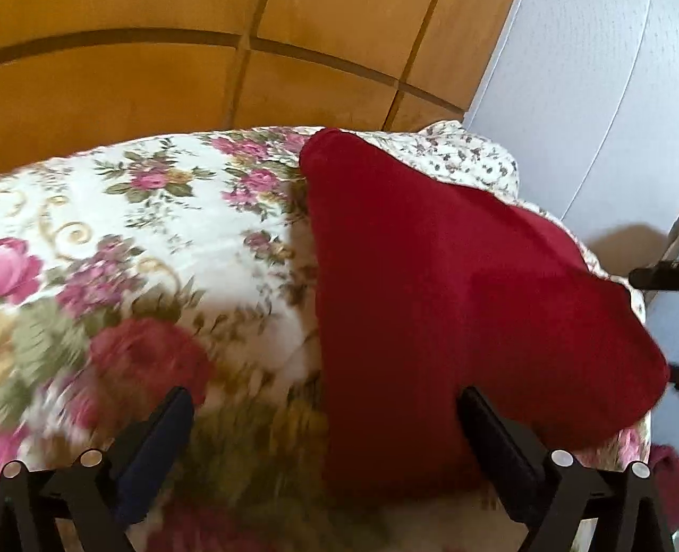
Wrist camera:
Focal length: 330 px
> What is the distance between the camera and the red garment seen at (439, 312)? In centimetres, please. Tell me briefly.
From the viewpoint of this photo, the red garment seen at (439, 312) is 12.7cm away.
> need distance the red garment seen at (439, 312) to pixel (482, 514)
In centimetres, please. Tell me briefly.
The 3D distance between the red garment seen at (439, 312) and pixel (482, 514) comes to 9.5cm.
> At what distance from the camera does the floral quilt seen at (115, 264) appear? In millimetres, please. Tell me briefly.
The distance between the lens and the floral quilt seen at (115, 264) is 160mm.
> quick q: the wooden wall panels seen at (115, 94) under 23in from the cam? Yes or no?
Yes
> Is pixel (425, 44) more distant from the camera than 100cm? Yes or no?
No
